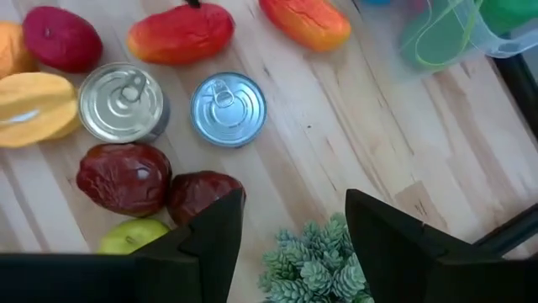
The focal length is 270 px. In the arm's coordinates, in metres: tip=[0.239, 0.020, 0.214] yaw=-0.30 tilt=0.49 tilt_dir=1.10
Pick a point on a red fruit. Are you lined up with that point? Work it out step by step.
Red fruit: pixel (62, 41)
Spot straight below the gripper: (261, 190)
Offset right in the picture ≈ -0.207 m
Offset up in the picture ≈ 0.149 m
Picture right, in the arm's axes = (cos(yaw), sin(yaw)) = (cos(-0.30), sin(-0.30)) = (0.955, -0.296)
Picture up, in the arm's axes = (-sin(yaw), cos(yaw)) = (0.296, 0.955)
Move = offset right × picture right + offset up × picture up = -0.207 × (0.955, -0.296) + 0.149 × (0.296, 0.955) = (-0.154, 0.204) m
New position = tip + move = (0.239, 0.020) + (-0.154, 0.204) = (0.085, 0.224) m
Distance to move = √((-0.154)² + 0.204²) = 0.256 m
Lined up (within 0.02 m)? 0.256 ≥ 0.02, so no
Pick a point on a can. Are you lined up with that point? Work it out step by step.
Can: pixel (123, 105)
Spot straight below the gripper: (261, 190)
Offset right in the picture ≈ -0.149 m
Offset up in the picture ≈ 0.089 m
Picture right, in the arm's axes = (cos(yaw), sin(yaw)) = (cos(-0.30), sin(-0.30)) = (0.955, -0.296)
Picture up, in the arm's axes = (-sin(yaw), cos(yaw)) = (0.296, 0.955)
Move = offset right × picture right + offset up × picture up = -0.149 × (0.955, -0.296) + 0.089 × (0.296, 0.955) = (-0.116, 0.129) m
New position = tip + move = (0.239, 0.020) + (-0.116, 0.129) = (0.123, 0.149) m
Distance to move = √((-0.116)² + 0.129²) = 0.173 m
Lined up (within 0.02 m)? 0.173 ≥ 0.02, so no
